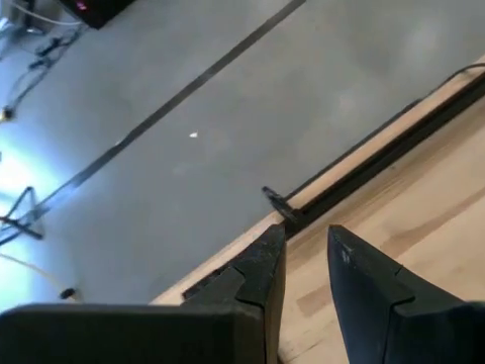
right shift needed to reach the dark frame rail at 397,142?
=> yep
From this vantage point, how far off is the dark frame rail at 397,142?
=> 416 mm
